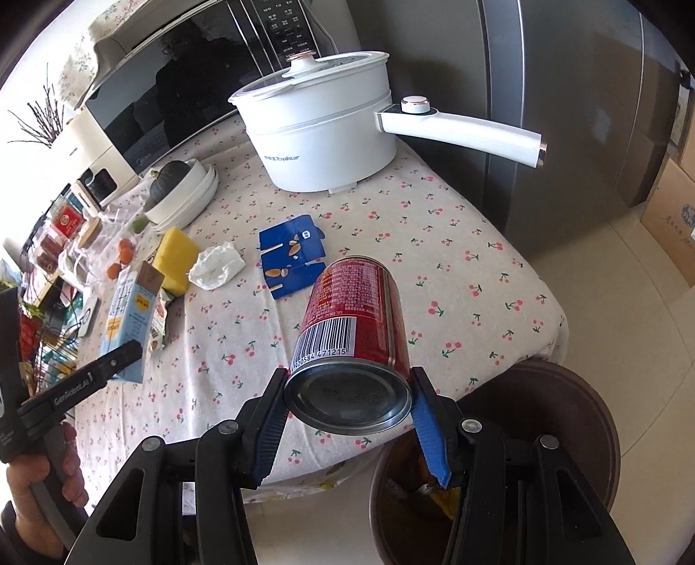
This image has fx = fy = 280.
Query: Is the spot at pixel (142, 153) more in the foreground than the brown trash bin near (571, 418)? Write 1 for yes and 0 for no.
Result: 0
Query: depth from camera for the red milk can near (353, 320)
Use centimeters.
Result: The range from the camera to the red milk can near (353, 320) is 10.7 cm.
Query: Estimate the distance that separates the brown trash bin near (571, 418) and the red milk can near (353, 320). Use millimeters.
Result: The real-world distance between the brown trash bin near (571, 418) and the red milk can near (353, 320) is approximately 291 mm.
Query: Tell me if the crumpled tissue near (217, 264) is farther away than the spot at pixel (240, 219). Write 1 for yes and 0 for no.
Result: 0
